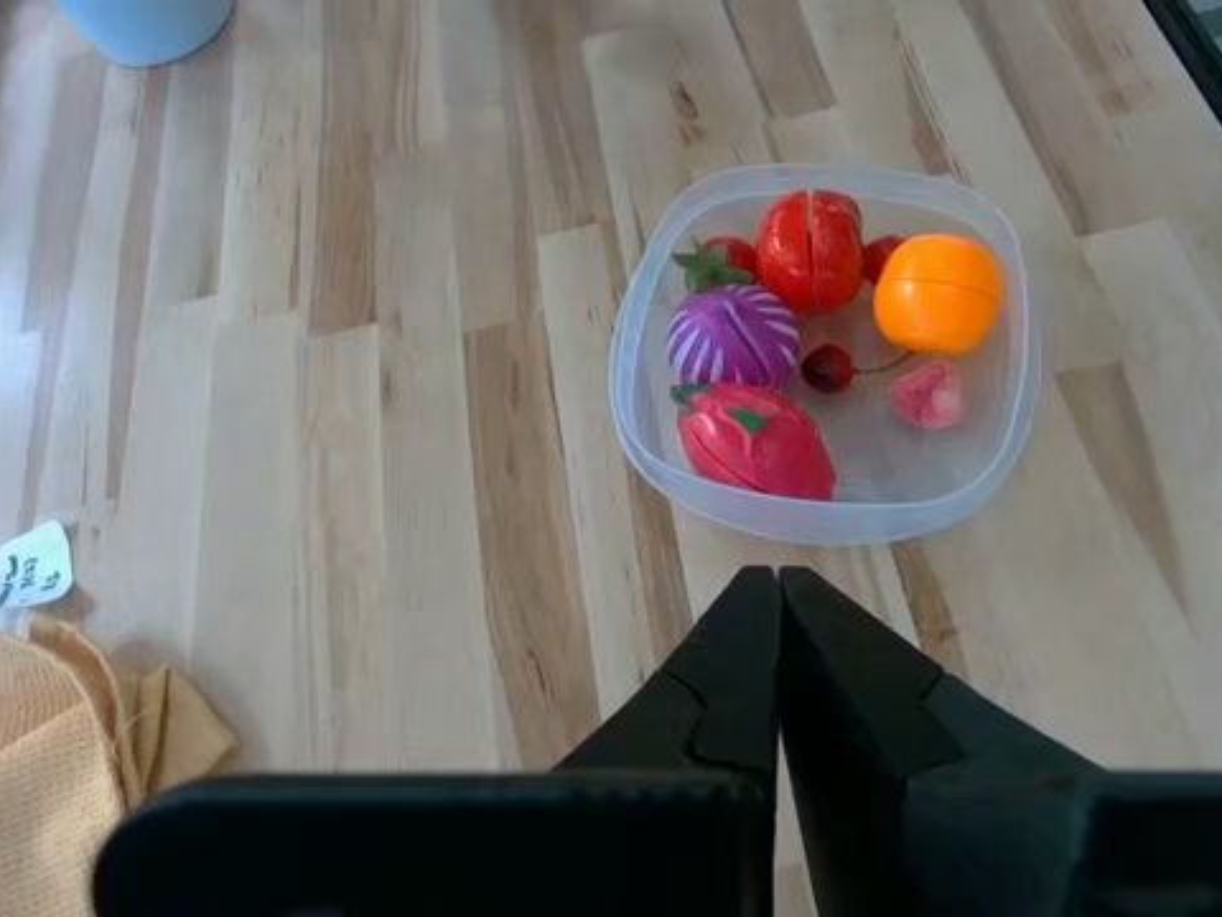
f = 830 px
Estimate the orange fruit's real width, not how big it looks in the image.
5.2 cm
